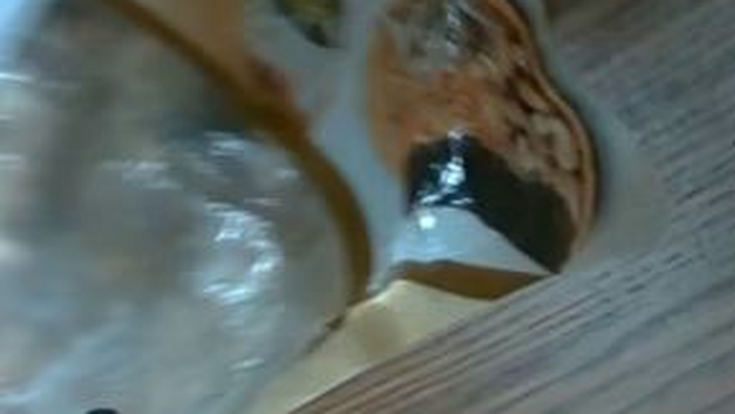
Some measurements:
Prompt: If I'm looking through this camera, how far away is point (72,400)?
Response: 5.3 inches

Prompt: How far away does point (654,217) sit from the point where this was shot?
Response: 5.4 inches

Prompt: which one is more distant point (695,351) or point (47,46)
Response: Point (695,351)

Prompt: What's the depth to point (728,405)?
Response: 6.4 inches

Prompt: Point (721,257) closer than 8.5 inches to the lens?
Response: Yes

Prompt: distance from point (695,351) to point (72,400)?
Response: 4.4 inches

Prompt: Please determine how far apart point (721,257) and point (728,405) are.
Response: 1.5 inches

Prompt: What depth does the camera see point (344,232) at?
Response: 4.7 inches

